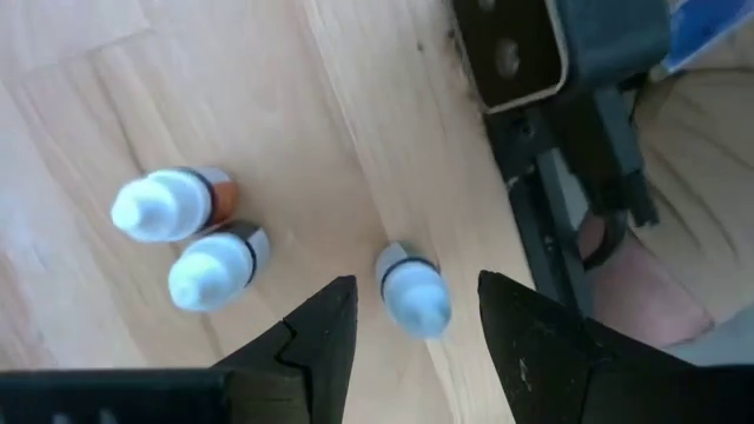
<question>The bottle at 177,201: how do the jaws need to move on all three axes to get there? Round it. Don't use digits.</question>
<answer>Left six centimetres, then up three centimetres, then back one centimetre</answer>
